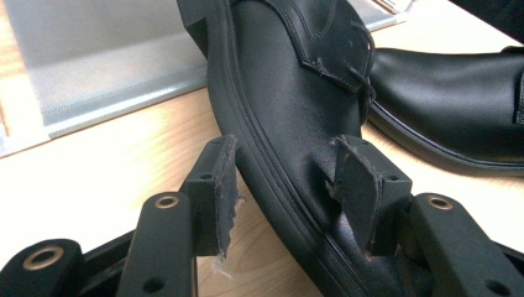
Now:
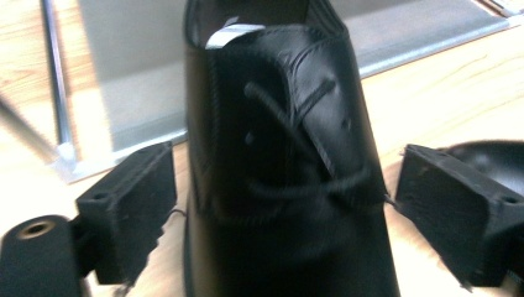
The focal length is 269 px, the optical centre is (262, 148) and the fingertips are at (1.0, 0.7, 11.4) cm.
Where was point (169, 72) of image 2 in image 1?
[101, 59]
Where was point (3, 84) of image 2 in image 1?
out of view
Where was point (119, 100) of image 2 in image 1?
[49, 84]
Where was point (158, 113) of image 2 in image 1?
[91, 93]
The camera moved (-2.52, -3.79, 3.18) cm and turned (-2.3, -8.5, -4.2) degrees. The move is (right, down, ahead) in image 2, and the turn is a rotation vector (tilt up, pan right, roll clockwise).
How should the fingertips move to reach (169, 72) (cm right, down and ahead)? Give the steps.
Match in image 1: (101, 59)
Lens distortion: small
Corrected for the turn = (101, 59) rotated by (2.3, 8.5, 4.2) degrees = (156, 44)
Shift in y = 44 - 72 = -28 px
Pixels from centre = 44 - 148 = -104 px
Depth = (focal length × move down - pixels from centre × move ahead) / shift = (269 × (-3.79) - (-104) × 3.18) / (-28) = (-1019.51 - (-330.72)) / (-28) = -688.79 / (-28) = 24.6 cm
Right of the camera = (x - centre x) × depth / focal length = (169 - 262) × 24.6 / 269 = -8.5 cm
Down from the camera = (y - centre y) × depth / focal length = (72 - 148) × 24.6 / 269 = -7.0 cm
Offset = (right, down, depth) - fingertips = (-8.5, -7.0, 24.6) - (1.0, 0.7, 11.4) = (-9.5, -7.7, 13.2) cm
Between the fingers? no
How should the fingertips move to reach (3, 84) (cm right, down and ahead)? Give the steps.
Match in image 1: out of view, so can't triangulate
Estimated depth ≈ 22.2 cm
Right of the camera ≈ -21.6 cm
Down from the camera ≈ -5.3 cm
Offset = (right, down, depth) - fingertips = (-21.6, -5.3, 22.2) - (1.0, 0.7, 11.4) = (-22.6, -6.0, 10.8) cm
Between the fingers? no
